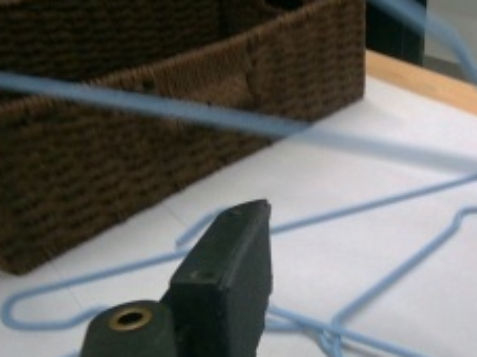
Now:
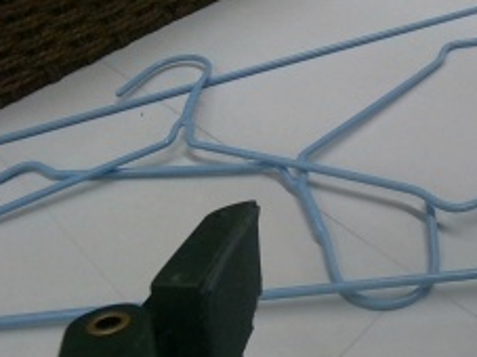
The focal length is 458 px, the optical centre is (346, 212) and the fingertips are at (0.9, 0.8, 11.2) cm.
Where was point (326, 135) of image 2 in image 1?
[357, 298]
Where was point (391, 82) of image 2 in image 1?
[413, 246]
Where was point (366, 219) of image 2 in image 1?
out of view
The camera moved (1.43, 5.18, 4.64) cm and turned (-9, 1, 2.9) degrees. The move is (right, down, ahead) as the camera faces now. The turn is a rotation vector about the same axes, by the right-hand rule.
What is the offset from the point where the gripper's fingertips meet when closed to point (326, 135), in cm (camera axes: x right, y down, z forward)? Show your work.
Match in image 1: (357, 298)
Lens distortion: small
Without the rotation = (357, 298) rotated by (9, -1, -2.9) degrees = (351, 225)
Disparity in y = 225 − 135 = 90 px
Pixels from centre = 225 − 212 = 13 px
Depth = (focal length × move down − pixels from centre × move ahead) / disparity = (458 × 5.18 − 13 × 4.64) / 90 = (2372.44 − 60.32) / 90 = 2312.12 / 90 = 25.7 cm
Right of the camera = (x − centre x) × depth / focal length = (326 − 346) × 25.7 / 458 = -1.1 cm
Down from the camera = (y − centre y) × depth / focal length = (135 − 212) × 25.7 / 458 = -4.3 cm
From the fingertips = (right, down, depth) − fingertips = (-1.1, -4.3, 25.7) − (0.9, 0.8, 11.2) = (-2.0, -5.1, 14.5) cm
Would the fingertips close on that exact spot? no
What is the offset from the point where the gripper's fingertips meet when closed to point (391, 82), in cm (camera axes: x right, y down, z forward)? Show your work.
Match in image 1: (413, 246)
Lens distortion: small
Without the rotation = (413, 246) rotated by (9, -1, -2.9) degrees = (405, 171)
Disparity in y = 171 − 82 = 89 px
Pixels from centre = 171 − 212 = -41 px
Depth = (focal length × move down − pixels from centre × move ahead) / disparity = (458 × 5.18 − (-41) × 4.64) / 89 = (2372.44 − (-190.24)) / 89 = 2562.68 / 89 = 28.8 cm
Right of the camera = (x − centre x) × depth / focal length = (391 − 346) × 28.8 / 458 = 2.8 cm
Down from the camera = (y − centre y) × depth / focal length = (82 − 212) × 28.8 / 458 = -8.2 cm
From the fingertips = (right, down, depth) − fingertips = (2.8, -8.2, 28.8) − (0.9, 0.8, 11.2) = (1.9, -9.0, 17.6) cm
Would the fingertips close on that exact spot? no
